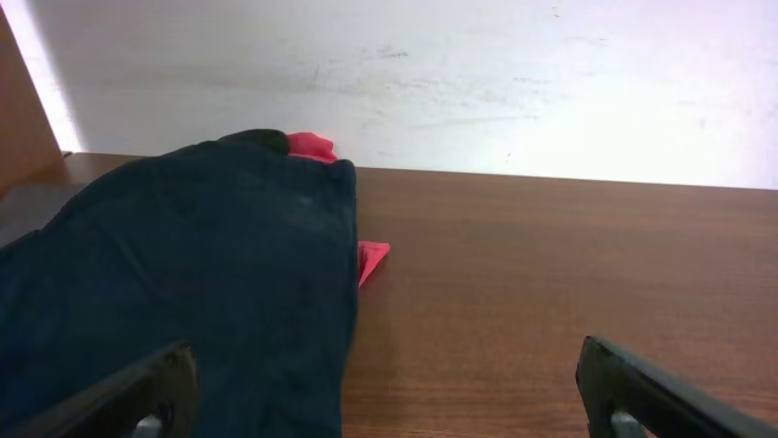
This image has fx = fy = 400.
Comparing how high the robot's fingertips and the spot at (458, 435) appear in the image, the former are higher.
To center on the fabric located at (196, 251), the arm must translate left.
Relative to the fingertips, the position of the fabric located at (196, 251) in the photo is higher.
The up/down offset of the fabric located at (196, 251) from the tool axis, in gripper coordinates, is 0.089 meters down.
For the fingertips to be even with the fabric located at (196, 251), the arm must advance 0.201 meters.
